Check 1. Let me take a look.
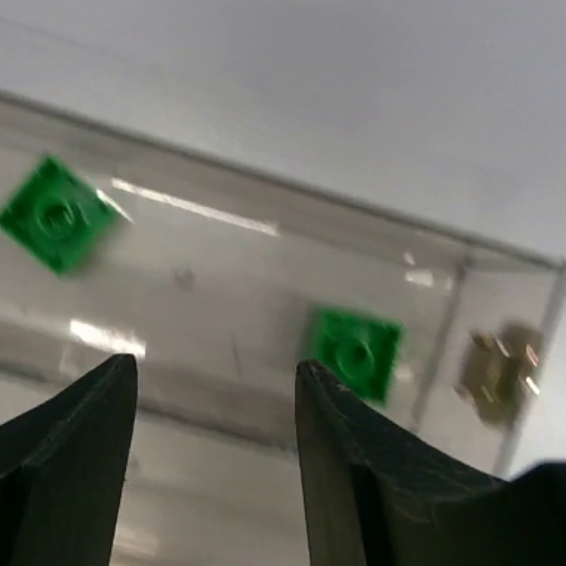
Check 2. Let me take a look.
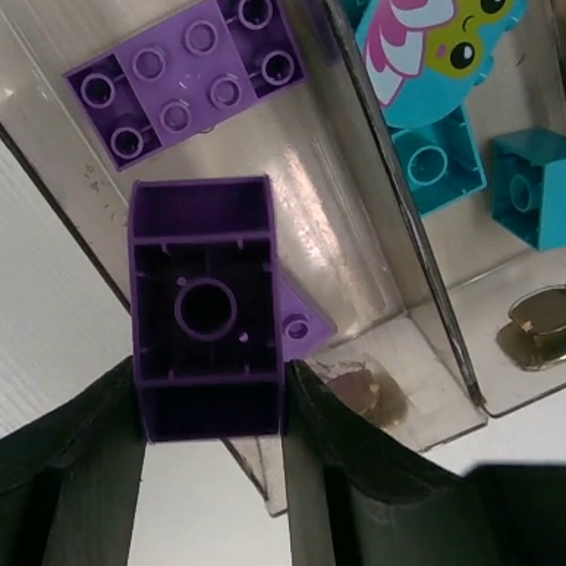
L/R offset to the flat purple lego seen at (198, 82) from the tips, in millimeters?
left 5
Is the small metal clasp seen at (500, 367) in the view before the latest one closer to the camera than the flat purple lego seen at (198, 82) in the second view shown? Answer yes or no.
No
